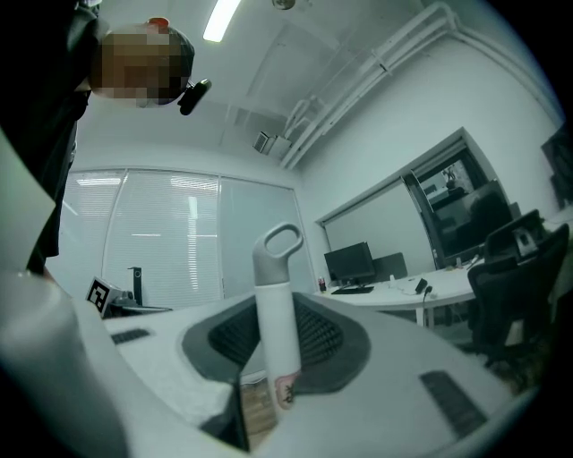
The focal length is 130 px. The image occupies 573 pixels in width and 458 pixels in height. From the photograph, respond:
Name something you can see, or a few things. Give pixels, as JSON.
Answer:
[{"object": "broom", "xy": [273, 312]}]

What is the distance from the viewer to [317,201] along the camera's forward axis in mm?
2073

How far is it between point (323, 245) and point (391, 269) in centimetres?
104.0

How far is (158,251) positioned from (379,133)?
2.611m

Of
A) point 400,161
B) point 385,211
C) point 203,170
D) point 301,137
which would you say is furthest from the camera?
point 301,137

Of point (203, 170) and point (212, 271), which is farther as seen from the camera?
point (203, 170)

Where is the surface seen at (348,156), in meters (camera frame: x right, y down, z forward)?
(0.870, -0.960, 1.559)

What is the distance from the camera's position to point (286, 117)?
2032 millimetres

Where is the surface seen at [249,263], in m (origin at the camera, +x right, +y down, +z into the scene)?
(-0.355, 0.370, 1.395)

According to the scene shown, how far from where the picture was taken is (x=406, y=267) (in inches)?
37.97

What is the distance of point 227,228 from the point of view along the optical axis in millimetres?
1409

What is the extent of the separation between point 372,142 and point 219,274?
2.204 metres

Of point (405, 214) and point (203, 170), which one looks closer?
point (405, 214)

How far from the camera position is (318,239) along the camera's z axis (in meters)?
2.002

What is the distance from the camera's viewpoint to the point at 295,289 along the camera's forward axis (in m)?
1.547

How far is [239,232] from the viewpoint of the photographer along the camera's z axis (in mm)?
1464

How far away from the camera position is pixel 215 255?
124.6cm

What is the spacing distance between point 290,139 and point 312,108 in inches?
24.23
